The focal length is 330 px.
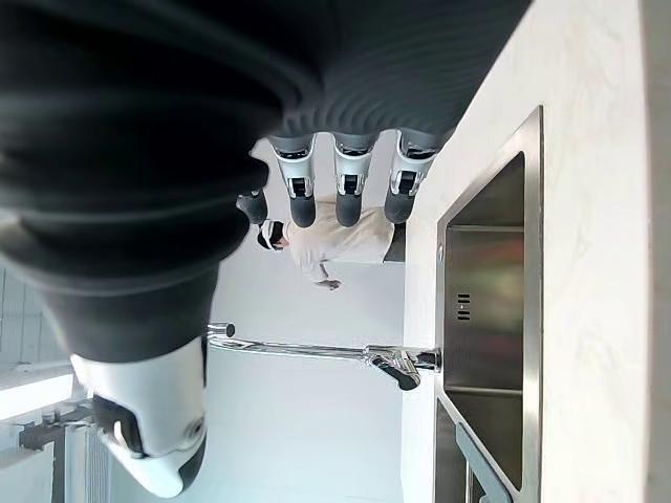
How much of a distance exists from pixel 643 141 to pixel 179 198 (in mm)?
231

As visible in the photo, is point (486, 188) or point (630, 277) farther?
point (486, 188)

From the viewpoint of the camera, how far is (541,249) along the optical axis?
0.259m

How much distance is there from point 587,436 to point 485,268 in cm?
36.2

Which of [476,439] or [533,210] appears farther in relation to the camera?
[476,439]

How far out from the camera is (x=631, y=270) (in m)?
0.173

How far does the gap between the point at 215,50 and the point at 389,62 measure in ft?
0.117

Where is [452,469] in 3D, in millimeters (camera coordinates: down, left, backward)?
(358, -238, -588)

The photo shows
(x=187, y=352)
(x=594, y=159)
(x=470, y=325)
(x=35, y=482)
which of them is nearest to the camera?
(x=187, y=352)

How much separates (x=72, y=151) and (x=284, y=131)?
59mm

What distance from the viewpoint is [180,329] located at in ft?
0.201

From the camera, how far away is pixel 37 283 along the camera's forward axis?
50 millimetres

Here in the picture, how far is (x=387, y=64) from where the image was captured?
2.61 inches

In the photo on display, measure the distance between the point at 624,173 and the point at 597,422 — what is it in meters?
0.146

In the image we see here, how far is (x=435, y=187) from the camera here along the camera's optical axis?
77.7 cm

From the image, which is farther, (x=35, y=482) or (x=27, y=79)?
(x=35, y=482)

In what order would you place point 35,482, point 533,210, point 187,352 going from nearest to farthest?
1. point 187,352
2. point 533,210
3. point 35,482

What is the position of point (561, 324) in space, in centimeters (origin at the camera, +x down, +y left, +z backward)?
(4.0, -17.5, -23.7)

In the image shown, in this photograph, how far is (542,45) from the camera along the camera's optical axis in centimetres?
28.3

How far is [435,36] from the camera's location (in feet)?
0.200

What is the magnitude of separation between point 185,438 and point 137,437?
0.40 inches

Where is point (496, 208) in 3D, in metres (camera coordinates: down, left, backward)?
(-0.083, -0.242, -0.448)

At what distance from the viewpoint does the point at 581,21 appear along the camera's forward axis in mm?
225
